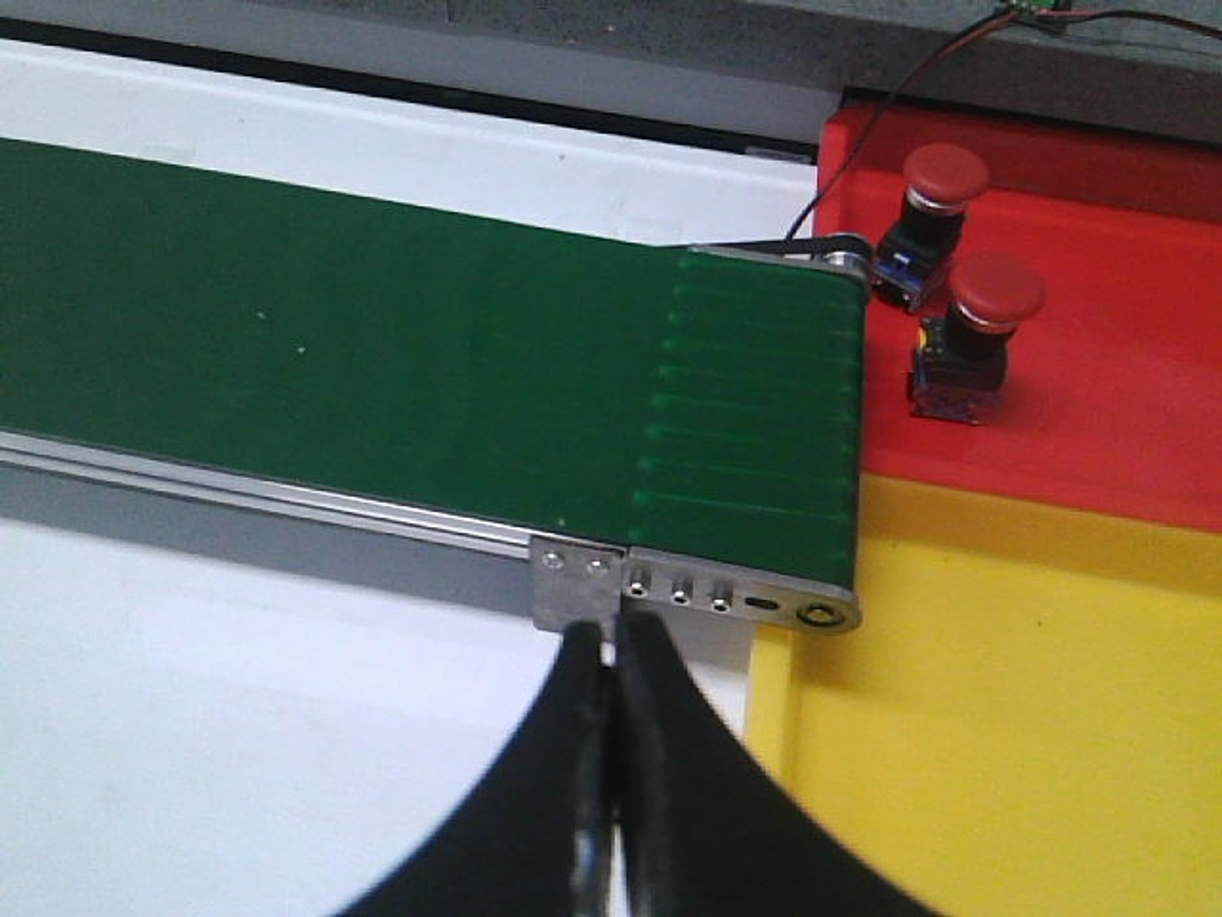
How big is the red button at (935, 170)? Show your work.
True size ≈ 3.8 cm
Edge pixels: (905, 160), (986, 187)
Size in pixels = sqrt((986 - 905)^2 + (187 - 160)^2) = 85 px
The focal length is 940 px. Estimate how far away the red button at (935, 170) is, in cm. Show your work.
Distance from the camera = focal length * true size / size in pixels = 940 * 3.8 / 85 = 42.0 cm
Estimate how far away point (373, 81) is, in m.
0.581
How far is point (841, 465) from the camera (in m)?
0.341
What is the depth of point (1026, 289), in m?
0.386
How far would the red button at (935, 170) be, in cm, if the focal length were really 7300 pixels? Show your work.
Distance from the camera = focal length * true size / size in pixels = 7300 * 3.8 / 85 = 326.4 cm
